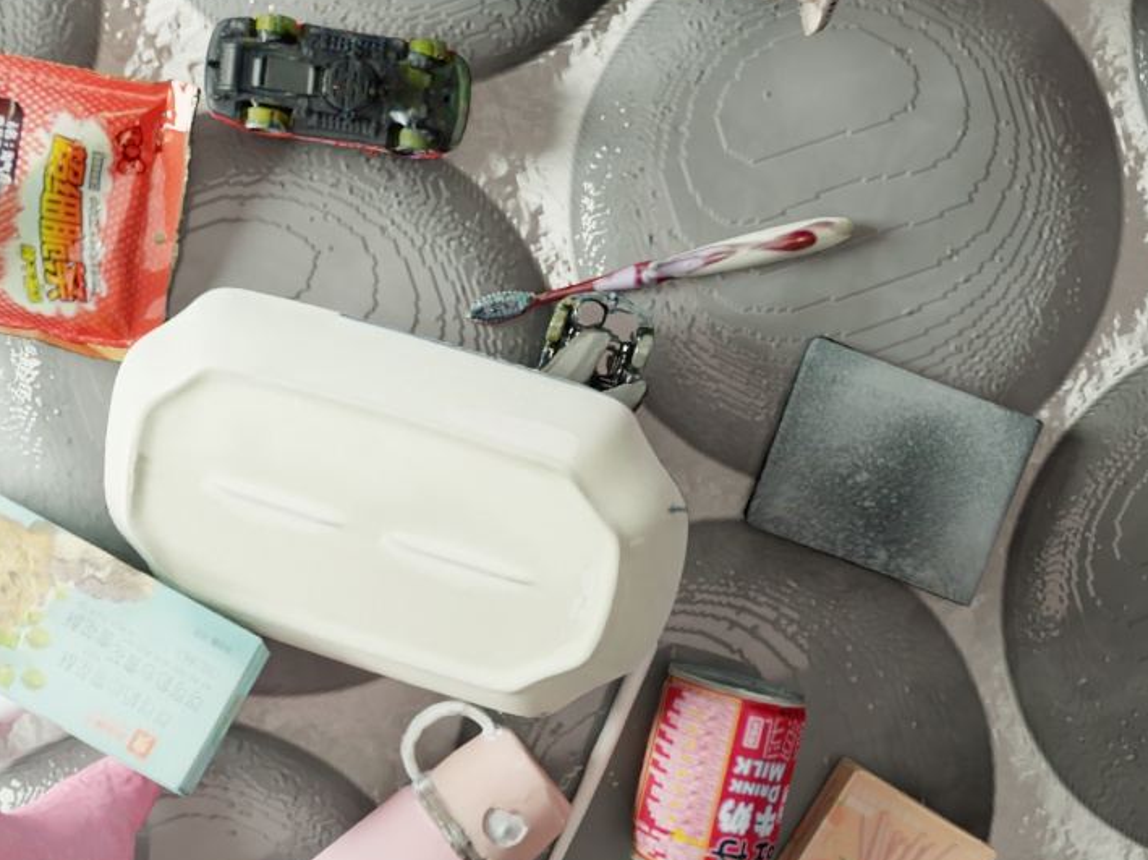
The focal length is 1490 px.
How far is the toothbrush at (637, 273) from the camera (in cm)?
69.4
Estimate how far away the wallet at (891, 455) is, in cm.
70.9
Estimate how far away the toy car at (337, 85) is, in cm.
66.6
